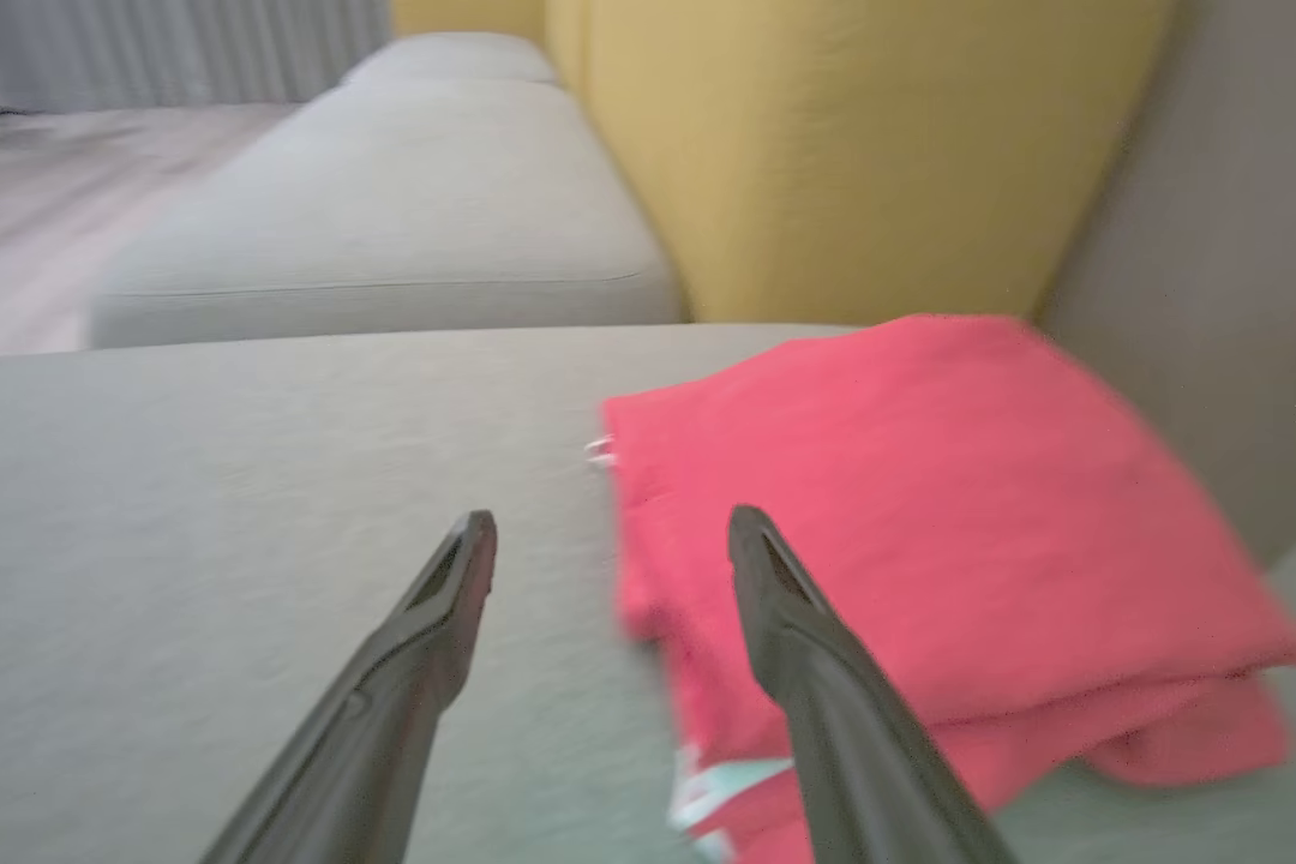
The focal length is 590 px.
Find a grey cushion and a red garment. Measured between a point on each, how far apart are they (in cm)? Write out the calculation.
Grey cushion: pixel (196, 505), depth ≈ 22.4 cm
Red garment: pixel (939, 528), depth ≈ 17.8 cm
Gap across the image ≈ 25.8 cm
Depth gap = 22.4 - 17.8 = 4.6 cm
Straight-line distance = sqrt(gap across the image^2 + depth gap^2) = sqrt(25.8^2 + 4.6^2) = 26.2 cm
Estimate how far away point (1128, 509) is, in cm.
18.1
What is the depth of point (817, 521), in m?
0.18
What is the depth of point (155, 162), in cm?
203.4
